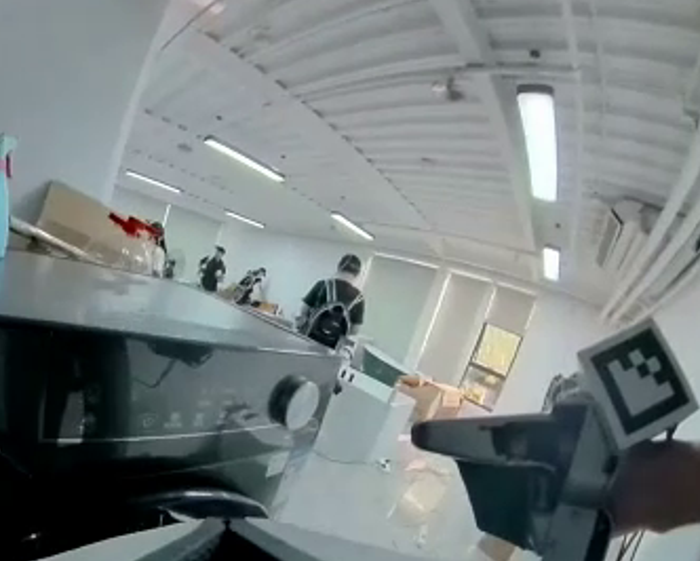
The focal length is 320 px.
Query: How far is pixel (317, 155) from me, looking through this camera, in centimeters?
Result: 402
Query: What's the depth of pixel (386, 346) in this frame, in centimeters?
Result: 603
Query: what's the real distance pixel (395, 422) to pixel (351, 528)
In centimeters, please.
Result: 135
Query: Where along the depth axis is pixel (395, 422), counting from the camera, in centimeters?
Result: 294
